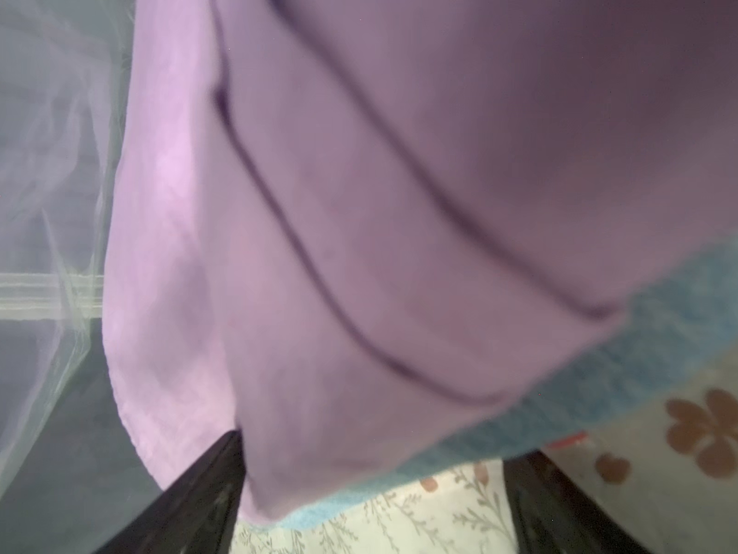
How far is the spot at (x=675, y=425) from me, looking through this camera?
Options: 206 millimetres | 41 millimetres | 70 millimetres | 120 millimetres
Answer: 70 millimetres
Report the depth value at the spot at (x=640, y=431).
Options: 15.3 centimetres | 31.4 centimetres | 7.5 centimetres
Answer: 7.5 centimetres
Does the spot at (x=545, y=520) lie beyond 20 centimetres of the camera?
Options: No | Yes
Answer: No
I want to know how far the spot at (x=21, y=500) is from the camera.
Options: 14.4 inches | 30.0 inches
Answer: 14.4 inches
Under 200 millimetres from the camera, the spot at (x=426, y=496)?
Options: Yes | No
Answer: Yes
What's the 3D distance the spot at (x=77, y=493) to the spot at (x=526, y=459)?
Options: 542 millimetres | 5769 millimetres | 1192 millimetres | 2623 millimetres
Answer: 542 millimetres
